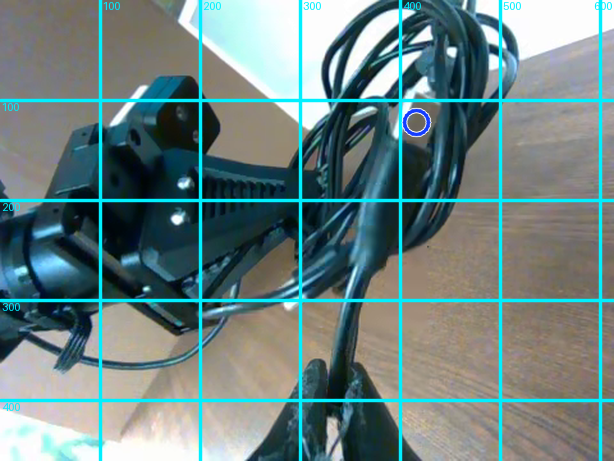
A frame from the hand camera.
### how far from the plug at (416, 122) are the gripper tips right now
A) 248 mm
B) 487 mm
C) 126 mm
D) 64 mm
D) 64 mm

